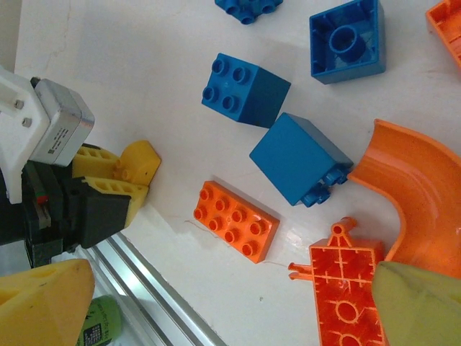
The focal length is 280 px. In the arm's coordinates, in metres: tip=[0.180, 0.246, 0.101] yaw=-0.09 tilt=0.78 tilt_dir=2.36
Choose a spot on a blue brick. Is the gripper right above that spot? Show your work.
Blue brick: pixel (295, 155)
Spot straight below the gripper: (325, 231)
Gap right in the picture ≈ -0.004 m
Gap up in the picture ≈ 0.043 m
Picture right, in the arm's axes = (cos(yaw), sin(yaw)) = (cos(-0.09), sin(-0.09)) = (0.996, -0.090)
Picture up, in the arm's axes = (-sin(yaw), cos(yaw)) = (0.090, 0.996)
Move = gap right × picture right + gap up × picture up = -0.004 × (0.996, -0.090) + 0.043 × (0.090, 0.996) = (0.000, 0.043) m
Goal = tip + move = (0.180, 0.246) + (0.000, 0.043) = (0.180, 0.289) m
Length of the move = √(0.000² + 0.043²) = 0.043 m
Lined up (within 0.02 m)? 0.043 ≥ 0.02, so no
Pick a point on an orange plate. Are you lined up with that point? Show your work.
Orange plate: pixel (247, 227)
Spot straight below the gripper: (325, 231)
Gap right in the picture ≈ -0.049 m
Gap up in the picture ≈ -0.002 m
Picture right, in the arm's axes = (cos(yaw), sin(yaw)) = (cos(-0.09), sin(-0.09)) = (0.996, -0.090)
Picture up, in the arm's axes = (-sin(yaw), cos(yaw)) = (0.090, 0.996)
Move = gap right × picture right + gap up × picture up = -0.049 × (0.996, -0.090) + (-0.002) × (0.090, 0.996) = (-0.049, 0.002) m
Goal = tip + move = (0.180, 0.246) + (-0.049, 0.002) = (0.131, 0.248) m
Length of the move = √((-0.049)² + 0.002²) = 0.049 m
Lined up (within 0.02 m)? 0.049 ≥ 0.02, so no
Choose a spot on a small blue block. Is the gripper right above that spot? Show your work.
Small blue block: pixel (243, 91)
Spot straight below the gripper: (325, 231)
Gap right in the picture ≈ -0.032 m
Gap up in the picture ≈ 0.077 m
Picture right, in the arm's axes = (cos(yaw), sin(yaw)) = (cos(-0.09), sin(-0.09)) = (0.996, -0.090)
Picture up, in the arm's axes = (-sin(yaw), cos(yaw)) = (0.090, 0.996)
Move = gap right × picture right + gap up × picture up = -0.032 × (0.996, -0.090) + 0.077 × (0.090, 0.996) = (-0.025, 0.080) m
Goal = tip + move = (0.180, 0.246) + (-0.025, 0.080) = (0.155, 0.326) m
Length of the move = √((-0.025)² + 0.080²) = 0.084 m
Lined up (within 0.02 m)? 0.084 ≥ 0.02, so no
